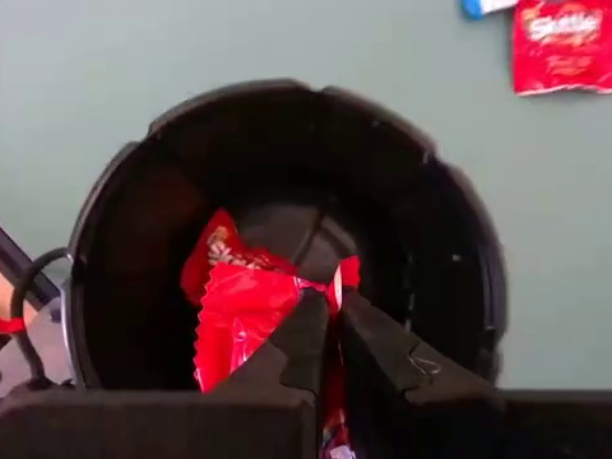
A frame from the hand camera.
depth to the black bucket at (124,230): 17.3 cm.
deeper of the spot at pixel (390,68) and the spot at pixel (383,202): The spot at pixel (390,68).
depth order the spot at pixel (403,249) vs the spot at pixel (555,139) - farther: The spot at pixel (555,139).
